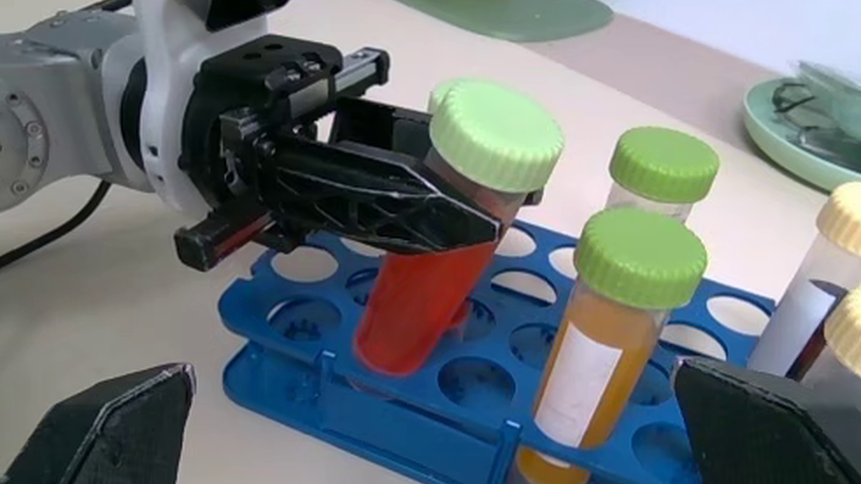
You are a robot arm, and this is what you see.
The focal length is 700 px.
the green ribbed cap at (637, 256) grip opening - 32 millimeters.
